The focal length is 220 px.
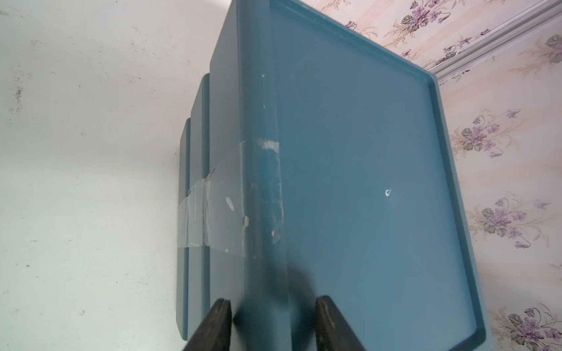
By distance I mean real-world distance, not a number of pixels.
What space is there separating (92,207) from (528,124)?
35.09 inches

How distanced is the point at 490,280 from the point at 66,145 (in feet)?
2.967

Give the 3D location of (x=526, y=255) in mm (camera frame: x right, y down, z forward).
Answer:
(588, 180, 547)

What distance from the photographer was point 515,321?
21.58 inches

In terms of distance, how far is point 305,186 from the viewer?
11.7 centimetres

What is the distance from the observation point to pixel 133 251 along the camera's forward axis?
24.2 centimetres

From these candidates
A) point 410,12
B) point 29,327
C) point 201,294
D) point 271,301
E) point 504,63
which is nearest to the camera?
point 271,301

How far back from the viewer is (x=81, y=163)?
0.772ft

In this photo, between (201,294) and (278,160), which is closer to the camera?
(278,160)

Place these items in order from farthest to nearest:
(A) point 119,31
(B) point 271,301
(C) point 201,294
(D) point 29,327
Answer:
1. (A) point 119,31
2. (D) point 29,327
3. (C) point 201,294
4. (B) point 271,301

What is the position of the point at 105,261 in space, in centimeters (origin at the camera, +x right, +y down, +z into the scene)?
(-18.6, 8.6, 22.8)

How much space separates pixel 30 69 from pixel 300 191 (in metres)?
0.320

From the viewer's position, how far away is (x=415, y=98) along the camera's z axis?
0.640 feet

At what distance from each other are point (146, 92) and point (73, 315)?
0.802 ft

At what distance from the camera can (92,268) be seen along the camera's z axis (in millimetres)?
221

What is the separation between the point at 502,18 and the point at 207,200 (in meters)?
0.832

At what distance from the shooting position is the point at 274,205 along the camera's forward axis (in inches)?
3.53

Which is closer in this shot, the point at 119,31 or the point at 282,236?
the point at 282,236

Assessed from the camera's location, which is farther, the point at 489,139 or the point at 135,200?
the point at 489,139

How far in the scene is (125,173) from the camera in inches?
10.03

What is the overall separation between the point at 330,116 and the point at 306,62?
0.033 meters

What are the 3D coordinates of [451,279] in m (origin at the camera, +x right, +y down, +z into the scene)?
(0.129, 0.074, 0.170)

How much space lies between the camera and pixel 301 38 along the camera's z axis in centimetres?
13.5
